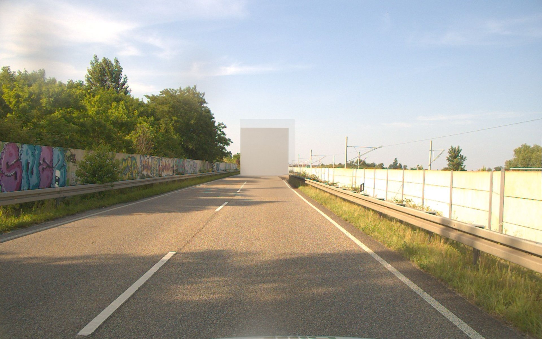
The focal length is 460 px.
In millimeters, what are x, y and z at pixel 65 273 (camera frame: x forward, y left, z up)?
(6445, 2972, -1442)

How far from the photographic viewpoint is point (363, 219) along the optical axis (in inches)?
498

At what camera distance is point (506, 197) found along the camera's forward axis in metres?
18.6

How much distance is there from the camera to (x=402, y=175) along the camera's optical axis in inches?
1539

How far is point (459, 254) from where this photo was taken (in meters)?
7.78

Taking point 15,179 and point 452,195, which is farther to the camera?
point 452,195

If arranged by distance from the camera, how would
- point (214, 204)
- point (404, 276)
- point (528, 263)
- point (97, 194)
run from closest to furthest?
point (528, 263)
point (404, 276)
point (97, 194)
point (214, 204)

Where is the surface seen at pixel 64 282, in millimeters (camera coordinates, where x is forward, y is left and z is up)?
(5966, 2760, -1449)

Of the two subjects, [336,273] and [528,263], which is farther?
[336,273]

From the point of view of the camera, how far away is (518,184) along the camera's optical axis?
17.7m

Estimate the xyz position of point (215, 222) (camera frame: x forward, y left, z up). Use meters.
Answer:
(12.45, 1.64, -1.45)

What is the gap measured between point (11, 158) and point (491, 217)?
21.8 m

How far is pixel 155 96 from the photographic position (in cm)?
5786

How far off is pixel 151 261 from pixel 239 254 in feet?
5.06

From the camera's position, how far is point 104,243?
8963mm

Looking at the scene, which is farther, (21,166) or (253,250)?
(21,166)

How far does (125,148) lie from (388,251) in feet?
81.8

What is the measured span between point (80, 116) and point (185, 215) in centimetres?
1390

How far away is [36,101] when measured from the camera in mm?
19907

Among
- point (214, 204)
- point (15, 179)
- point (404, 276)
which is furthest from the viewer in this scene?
point (214, 204)

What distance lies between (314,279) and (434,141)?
65.1 m

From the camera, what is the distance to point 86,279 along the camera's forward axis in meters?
6.09

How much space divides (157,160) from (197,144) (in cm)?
2386
